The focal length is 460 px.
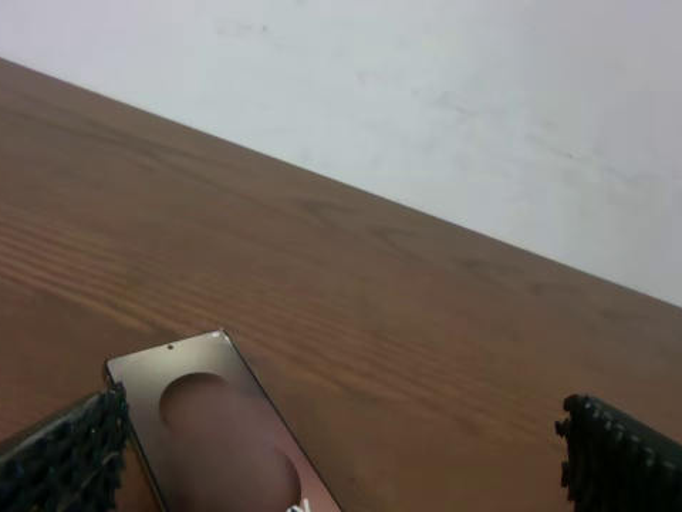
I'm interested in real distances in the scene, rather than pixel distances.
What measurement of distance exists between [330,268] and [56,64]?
44.2cm

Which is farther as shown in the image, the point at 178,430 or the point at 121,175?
the point at 121,175

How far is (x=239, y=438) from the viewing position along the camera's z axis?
25.8cm

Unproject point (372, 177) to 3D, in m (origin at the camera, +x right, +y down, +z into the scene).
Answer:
(0.043, -0.104, 0.607)

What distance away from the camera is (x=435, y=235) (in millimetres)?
580

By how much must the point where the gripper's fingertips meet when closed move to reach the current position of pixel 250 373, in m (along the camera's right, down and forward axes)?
(-0.059, 0.040, 0.198)

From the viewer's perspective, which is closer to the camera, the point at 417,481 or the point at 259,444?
the point at 259,444

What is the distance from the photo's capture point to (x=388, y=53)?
0.53m

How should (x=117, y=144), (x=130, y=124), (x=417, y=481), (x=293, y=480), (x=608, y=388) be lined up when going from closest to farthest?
(x=293, y=480) → (x=417, y=481) → (x=608, y=388) → (x=117, y=144) → (x=130, y=124)

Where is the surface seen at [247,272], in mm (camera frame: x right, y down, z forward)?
(-78, 14, 395)

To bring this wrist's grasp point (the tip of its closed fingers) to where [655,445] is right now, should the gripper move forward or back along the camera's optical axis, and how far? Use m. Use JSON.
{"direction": "back", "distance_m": 0.027}

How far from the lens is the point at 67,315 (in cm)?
29.8

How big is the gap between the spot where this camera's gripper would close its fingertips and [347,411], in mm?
224

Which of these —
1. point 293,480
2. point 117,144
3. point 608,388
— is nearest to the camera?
point 293,480

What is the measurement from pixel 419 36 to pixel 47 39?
445 mm

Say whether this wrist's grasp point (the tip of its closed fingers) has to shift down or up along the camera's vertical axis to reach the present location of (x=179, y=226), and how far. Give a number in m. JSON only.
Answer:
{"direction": "up", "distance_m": 0.060}

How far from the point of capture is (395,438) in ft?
0.99

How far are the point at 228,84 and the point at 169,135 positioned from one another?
0.09 meters

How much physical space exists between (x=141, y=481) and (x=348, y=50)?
47.4 cm

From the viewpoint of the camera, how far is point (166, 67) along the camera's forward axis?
1.849ft

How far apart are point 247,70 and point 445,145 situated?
25.7cm

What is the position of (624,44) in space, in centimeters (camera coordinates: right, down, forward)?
(32.0, -23.8, 50.5)

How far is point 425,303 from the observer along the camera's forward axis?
447 mm

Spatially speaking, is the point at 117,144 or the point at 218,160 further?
the point at 218,160

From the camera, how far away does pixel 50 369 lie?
0.26m

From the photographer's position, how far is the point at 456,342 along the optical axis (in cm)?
41.3

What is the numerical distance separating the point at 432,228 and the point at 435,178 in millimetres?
66
